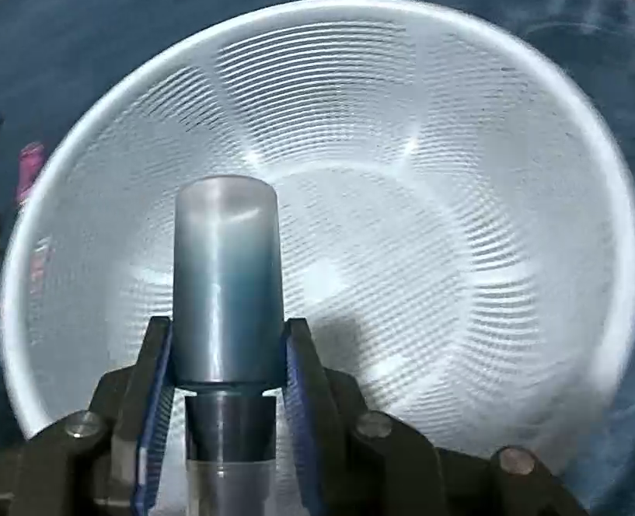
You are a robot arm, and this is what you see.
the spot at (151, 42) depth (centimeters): 38
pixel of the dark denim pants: not in this picture
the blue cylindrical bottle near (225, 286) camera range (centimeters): 11
